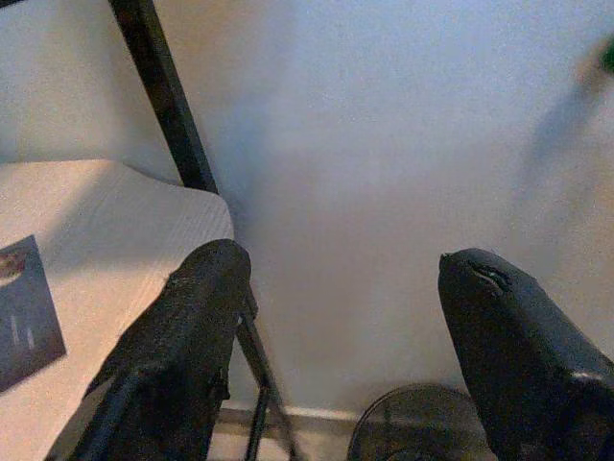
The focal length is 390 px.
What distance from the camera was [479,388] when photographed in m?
0.08

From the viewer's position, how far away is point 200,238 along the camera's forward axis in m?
0.28

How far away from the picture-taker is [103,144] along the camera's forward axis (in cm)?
36.3

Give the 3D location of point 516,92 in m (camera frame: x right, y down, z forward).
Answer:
(0.160, -0.107, 0.302)

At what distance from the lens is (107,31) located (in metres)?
0.29

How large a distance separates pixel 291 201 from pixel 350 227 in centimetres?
7.2

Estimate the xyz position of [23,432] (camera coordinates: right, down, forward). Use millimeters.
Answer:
(-143, 101, 195)

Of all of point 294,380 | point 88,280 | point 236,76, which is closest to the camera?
point 88,280

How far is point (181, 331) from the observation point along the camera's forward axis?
0.213ft

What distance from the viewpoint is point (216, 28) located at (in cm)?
28.9

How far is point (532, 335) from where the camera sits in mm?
64

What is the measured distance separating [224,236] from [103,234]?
0.10 meters

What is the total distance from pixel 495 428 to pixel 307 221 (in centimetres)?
36.0

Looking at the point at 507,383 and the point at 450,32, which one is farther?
the point at 450,32

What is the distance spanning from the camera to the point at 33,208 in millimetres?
329

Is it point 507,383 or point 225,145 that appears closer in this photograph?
point 507,383

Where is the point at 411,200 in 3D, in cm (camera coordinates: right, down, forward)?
(10.1, -2.9, 39.1)

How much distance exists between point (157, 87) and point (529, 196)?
1.113ft

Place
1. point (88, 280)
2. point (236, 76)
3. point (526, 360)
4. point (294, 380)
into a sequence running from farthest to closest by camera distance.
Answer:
point (294, 380) > point (236, 76) > point (88, 280) > point (526, 360)

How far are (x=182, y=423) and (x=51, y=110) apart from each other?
380 mm

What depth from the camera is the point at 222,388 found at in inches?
3.20

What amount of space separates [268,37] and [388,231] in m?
0.23

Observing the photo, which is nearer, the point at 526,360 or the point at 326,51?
the point at 526,360
